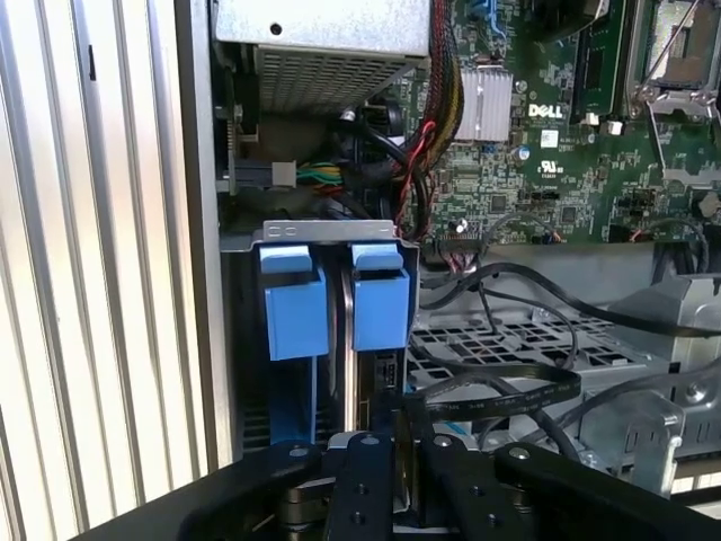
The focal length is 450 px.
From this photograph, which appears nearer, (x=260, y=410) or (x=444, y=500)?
(x=444, y=500)

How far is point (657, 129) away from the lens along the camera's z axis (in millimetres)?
324

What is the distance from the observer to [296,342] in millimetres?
153

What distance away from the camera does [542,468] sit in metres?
0.09

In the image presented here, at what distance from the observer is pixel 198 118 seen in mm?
120

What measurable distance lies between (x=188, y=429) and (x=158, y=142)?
0.20 meters

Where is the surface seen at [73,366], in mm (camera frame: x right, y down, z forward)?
(-189, 60, 291)

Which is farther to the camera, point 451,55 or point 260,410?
point 260,410

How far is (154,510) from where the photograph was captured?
0.08 m

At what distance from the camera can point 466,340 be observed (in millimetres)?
293

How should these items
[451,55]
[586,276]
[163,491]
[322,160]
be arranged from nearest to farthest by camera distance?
[451,55]
[322,160]
[163,491]
[586,276]

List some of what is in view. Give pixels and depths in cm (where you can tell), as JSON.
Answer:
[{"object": "flat black cable", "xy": [495, 388]}, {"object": "disk", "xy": [376, 383], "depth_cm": 17.2}]

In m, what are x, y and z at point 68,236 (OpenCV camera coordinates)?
(-0.182, -0.025, 0.276)

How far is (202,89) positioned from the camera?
119 mm

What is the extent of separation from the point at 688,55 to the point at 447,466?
0.36 meters

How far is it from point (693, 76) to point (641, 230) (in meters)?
0.11

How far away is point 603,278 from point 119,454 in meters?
0.39

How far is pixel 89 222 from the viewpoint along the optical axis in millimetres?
277
